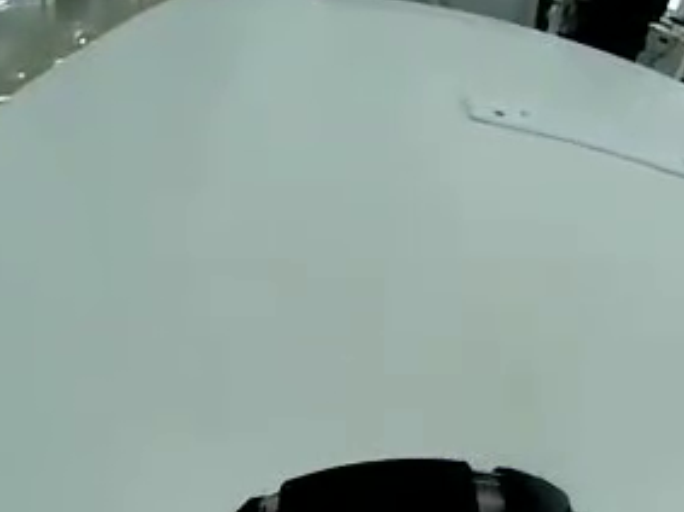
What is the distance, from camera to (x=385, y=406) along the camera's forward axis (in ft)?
0.633

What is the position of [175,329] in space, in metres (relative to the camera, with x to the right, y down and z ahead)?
(-0.073, 0.030, 0.213)

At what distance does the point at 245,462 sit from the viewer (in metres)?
0.168

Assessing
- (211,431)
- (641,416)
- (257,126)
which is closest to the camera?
(211,431)

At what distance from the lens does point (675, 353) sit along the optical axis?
9.13 inches

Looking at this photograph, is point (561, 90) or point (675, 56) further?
point (675, 56)

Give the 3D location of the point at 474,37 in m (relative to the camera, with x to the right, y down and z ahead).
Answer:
(0.189, -0.342, 0.722)

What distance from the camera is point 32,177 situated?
29.9 cm

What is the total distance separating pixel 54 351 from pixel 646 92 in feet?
2.786

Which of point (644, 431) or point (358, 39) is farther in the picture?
point (358, 39)

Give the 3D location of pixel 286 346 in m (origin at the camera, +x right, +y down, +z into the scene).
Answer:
(-0.024, 0.037, 0.212)

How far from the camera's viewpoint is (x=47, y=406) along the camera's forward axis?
17.5 centimetres

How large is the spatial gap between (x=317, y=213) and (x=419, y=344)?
105mm

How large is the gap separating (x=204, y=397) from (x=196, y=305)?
0.165ft

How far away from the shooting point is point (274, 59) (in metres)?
0.505

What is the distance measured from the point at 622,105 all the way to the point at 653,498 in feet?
1.920

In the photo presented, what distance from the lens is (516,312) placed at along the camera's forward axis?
0.243 meters

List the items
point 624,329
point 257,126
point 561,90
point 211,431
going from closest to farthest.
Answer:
point 211,431 → point 624,329 → point 257,126 → point 561,90

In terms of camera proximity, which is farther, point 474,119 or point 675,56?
point 675,56

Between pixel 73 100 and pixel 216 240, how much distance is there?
10.20 inches

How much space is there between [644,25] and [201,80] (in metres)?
2.762

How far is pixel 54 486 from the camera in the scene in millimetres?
150

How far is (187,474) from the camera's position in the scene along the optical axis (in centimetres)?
16.2
